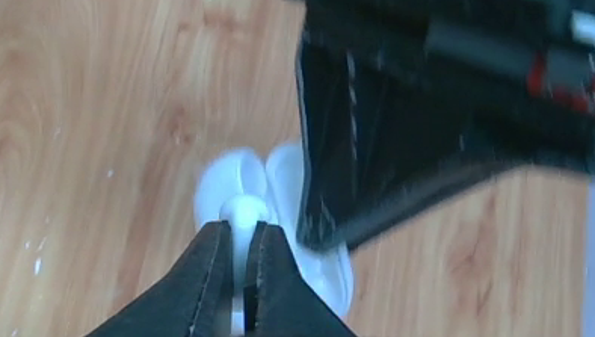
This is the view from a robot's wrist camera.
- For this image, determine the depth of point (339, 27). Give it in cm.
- It's about 18.2 cm away.
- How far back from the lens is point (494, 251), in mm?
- Depth: 573 mm.
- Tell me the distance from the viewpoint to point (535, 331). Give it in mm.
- Its depth is about 583 mm.
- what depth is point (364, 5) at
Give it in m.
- 0.175 m from the camera.
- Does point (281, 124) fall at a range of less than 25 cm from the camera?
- no
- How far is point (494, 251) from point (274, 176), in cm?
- About 39.8 cm.
